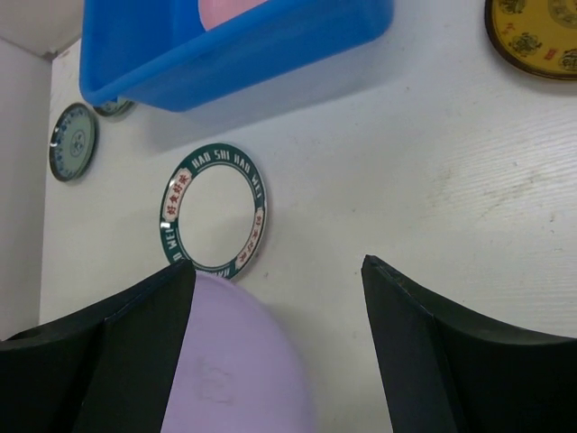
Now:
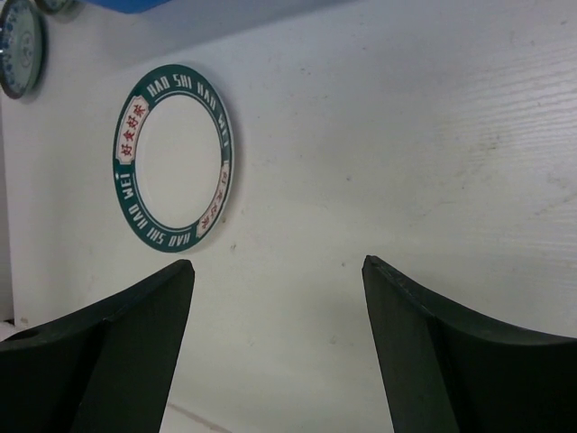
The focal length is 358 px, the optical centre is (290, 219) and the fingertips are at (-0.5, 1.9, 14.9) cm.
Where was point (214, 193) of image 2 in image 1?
[249, 233]
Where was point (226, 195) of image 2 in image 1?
[261, 233]
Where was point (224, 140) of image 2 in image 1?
[258, 193]
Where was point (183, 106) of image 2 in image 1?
[221, 173]
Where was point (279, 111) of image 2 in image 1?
[299, 169]
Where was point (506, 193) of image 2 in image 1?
[460, 205]
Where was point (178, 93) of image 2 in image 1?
[218, 163]
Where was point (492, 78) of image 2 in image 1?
[440, 136]
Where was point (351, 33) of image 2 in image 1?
[346, 115]
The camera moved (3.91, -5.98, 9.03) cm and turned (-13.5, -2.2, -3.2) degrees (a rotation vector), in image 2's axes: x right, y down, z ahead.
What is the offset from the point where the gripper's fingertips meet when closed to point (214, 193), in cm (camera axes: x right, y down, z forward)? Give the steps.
Same point in image 1: (249, 233)
Lens distortion: small
Without the rotation = (249, 233) rotated by (13.5, 2.2, 3.2) degrees = (264, 146)
Shift in x = 264 - 214 = 50 px
Pixels from centre = 264 - 290 = -26 px
Depth = (focal length * move right - pixels from centre * move ahead) / shift = (358 * 3.91 - (-26) * 9.03) / 50 = (1399.78 - (-234.78)) / 50 = 1634.56 / 50 = 32.7 cm
Right of the camera = (x - centre x) * depth / focal length = (214 - 290) * 32.7 / 358 = -6.9 cm
Down from the camera = (y - centre y) * depth / focal length = (193 - 219) * 32.7 / 358 = -2.4 cm
Offset = (right, down, depth) - fingertips = (-6.9, -2.4, 32.7) - (-0.5, 1.9, 14.9) = (-6.4, -4.3, 17.8) cm
Is that point where the fingertips would close? no
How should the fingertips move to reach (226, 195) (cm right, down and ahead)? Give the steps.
Same point in image 1: (261, 233)
Lens distortion: small
Without the rotation = (261, 233) rotated by (13.5, 2.2, 3.2) degrees = (276, 147)
Shift in x = 276 - 226 = 50 px
Pixels from centre = 276 - 290 = -14 px
Depth = (focal length * move right - pixels from centre * move ahead) / shift = (358 * 3.91 - (-14) * 9.03) / 50 = (1399.78 - (-126.42)) / 50 = 1526.2 / 50 = 30.5 cm
Right of the camera = (x - centre x) * depth / focal length = (226 - 290) * 30.5 / 358 = -5.5 cm
Down from the camera = (y - centre y) * depth / focal length = (195 - 219) * 30.5 / 358 = -2.0 cm
Offset = (right, down, depth) - fingertips = (-5.5, -2.0, 30.5) - (-0.5, 1.9, 14.9) = (-5.0, -3.9, 15.6) cm
Is that point where the fingertips would close? no
